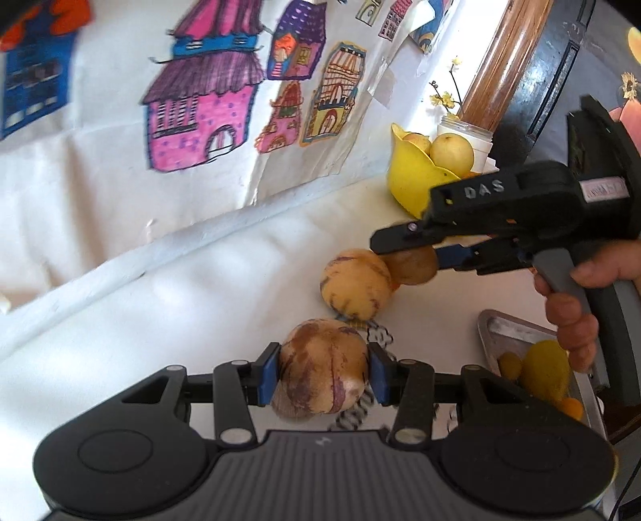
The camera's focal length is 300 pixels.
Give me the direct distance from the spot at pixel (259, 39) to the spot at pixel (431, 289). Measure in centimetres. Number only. 27.1
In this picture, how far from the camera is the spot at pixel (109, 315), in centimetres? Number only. 14.7
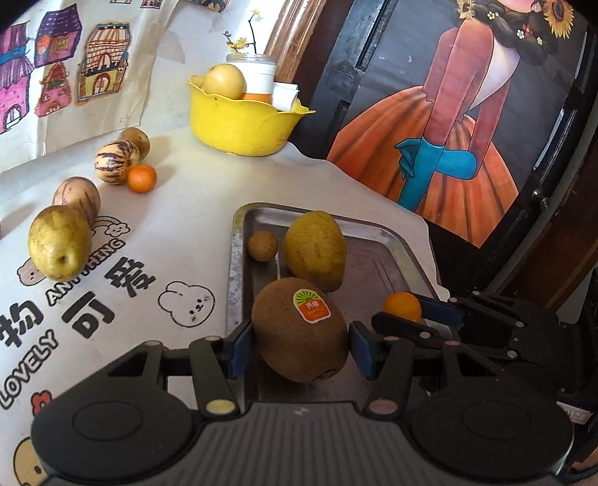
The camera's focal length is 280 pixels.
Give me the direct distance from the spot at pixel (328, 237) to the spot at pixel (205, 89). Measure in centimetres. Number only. 27.3
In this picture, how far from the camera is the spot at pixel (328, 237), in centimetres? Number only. 21.8
